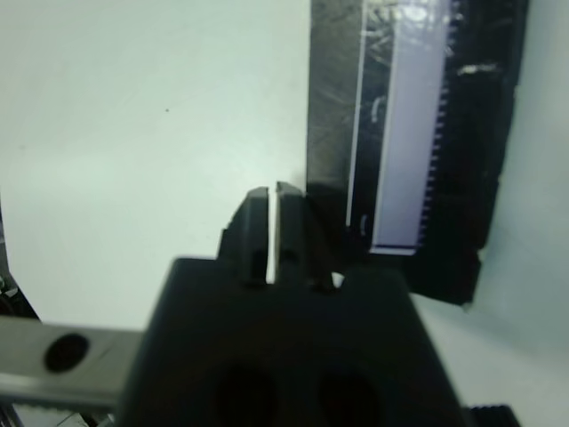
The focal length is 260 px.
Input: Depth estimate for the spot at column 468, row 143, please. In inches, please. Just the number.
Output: 2.9
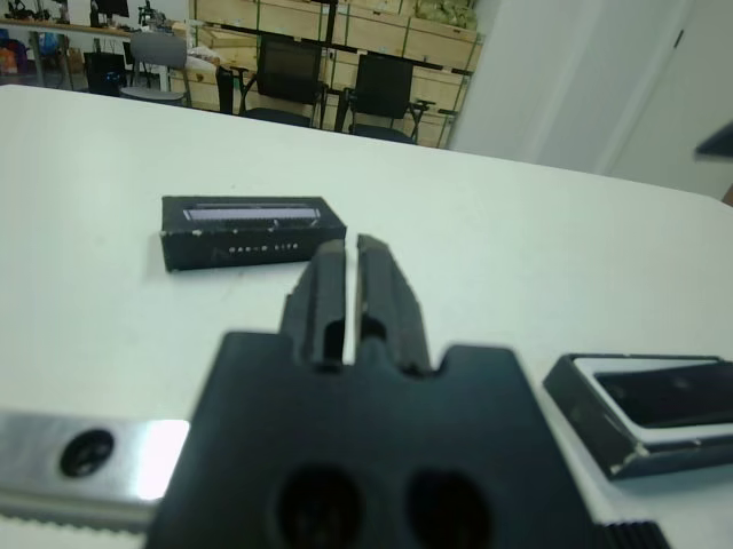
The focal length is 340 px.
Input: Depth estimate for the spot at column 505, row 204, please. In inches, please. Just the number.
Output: 16.4
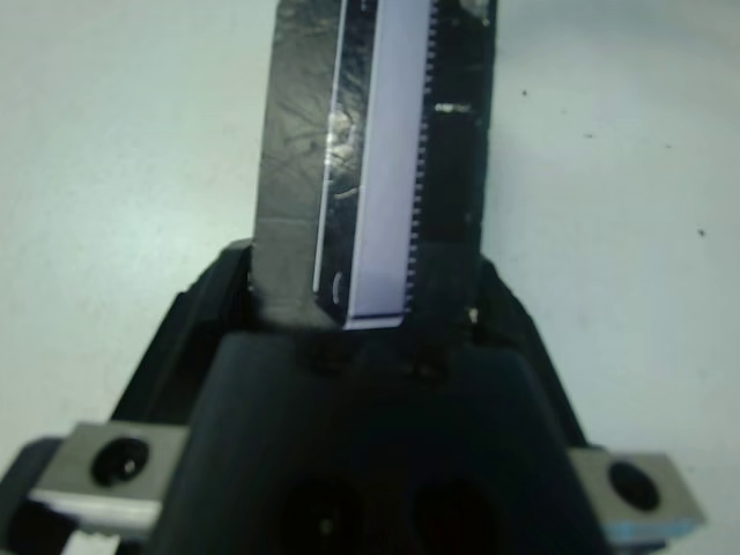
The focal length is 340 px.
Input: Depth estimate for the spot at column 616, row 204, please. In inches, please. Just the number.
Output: 4.9
